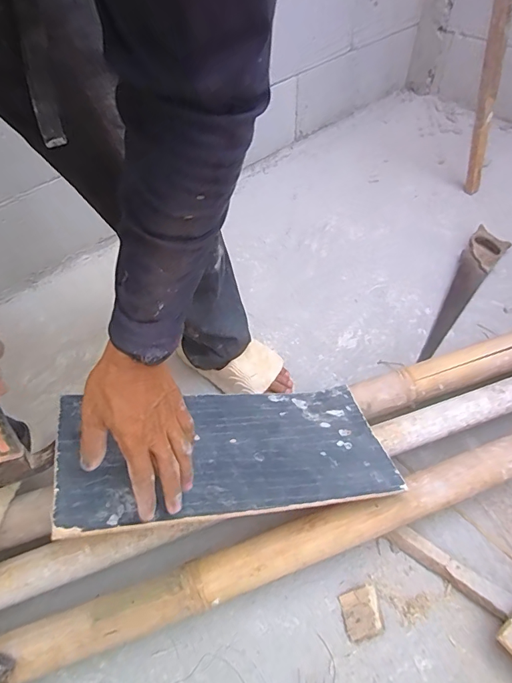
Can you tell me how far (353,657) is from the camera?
593 millimetres

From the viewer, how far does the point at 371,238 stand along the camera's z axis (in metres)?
1.17

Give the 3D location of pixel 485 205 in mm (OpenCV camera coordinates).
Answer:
(647, -384, 1207)

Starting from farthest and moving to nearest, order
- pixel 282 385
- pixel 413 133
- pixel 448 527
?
pixel 413 133 > pixel 282 385 > pixel 448 527

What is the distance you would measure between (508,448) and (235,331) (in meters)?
0.48

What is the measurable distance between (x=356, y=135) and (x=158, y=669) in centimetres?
154.7

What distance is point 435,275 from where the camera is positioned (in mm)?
1055

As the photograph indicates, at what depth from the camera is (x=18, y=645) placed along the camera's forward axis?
532 millimetres

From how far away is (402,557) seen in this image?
2.197 ft

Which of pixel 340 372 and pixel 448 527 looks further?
pixel 340 372

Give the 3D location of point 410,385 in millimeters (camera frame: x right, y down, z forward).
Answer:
(266, 76, 737)

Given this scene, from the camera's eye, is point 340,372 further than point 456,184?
No

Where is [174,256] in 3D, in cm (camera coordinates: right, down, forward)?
(-6.3, -6.6, 33.2)

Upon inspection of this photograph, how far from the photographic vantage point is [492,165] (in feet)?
4.34

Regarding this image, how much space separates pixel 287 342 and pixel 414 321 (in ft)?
0.96

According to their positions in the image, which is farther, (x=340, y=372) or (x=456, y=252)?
(x=456, y=252)

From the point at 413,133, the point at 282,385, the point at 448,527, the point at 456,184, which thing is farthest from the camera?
the point at 413,133

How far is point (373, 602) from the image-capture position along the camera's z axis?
0.62 m

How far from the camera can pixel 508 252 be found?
108.3 cm

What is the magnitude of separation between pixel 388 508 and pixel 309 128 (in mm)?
1269

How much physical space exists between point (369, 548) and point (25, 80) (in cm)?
75.9

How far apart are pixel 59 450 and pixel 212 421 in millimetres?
203

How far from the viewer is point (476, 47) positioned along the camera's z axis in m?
1.44
